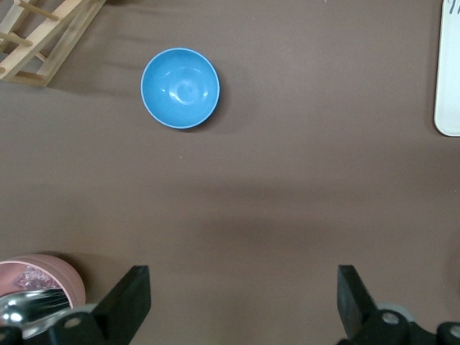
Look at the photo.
How wide is the round blue bowl located at [179, 84] from the gripper's point of view?
It's about 5.2 in across.
what is distance of the pink bowl located at [53, 266] to the camera
It's roughly 22.5 in from the lens.
